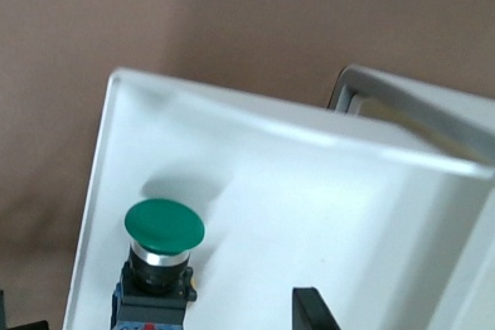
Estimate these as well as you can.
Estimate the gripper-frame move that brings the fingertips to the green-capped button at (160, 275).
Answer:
0.1 inches to the right, 0.8 inches down, 2.4 inches forward
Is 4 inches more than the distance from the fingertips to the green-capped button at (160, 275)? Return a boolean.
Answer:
True
